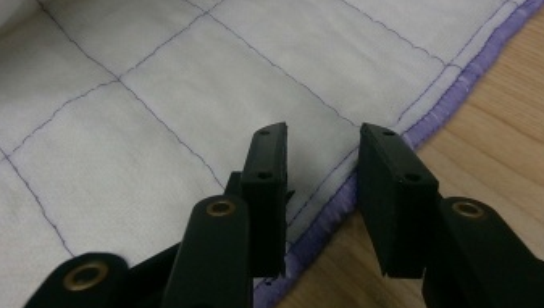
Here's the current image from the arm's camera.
Is distance camera to the spot at pixel (x=307, y=97) smaller than 0.3 m?
[A] No [B] Yes
[B]
distance from camera to the spot at pixel (x=475, y=92)?
[A] 0.032 m [B] 0.063 m [C] 0.122 m [D] 0.016 m
[C]
Depth to the spot at pixel (x=452, y=92), please.
[A] 0.085 m [B] 0.175 m [C] 0.122 m [D] 0.060 m
[C]
What's the depth of the spot at pixel (x=251, y=104) in this frame?
[A] 0.054 m [B] 0.115 m
[B]
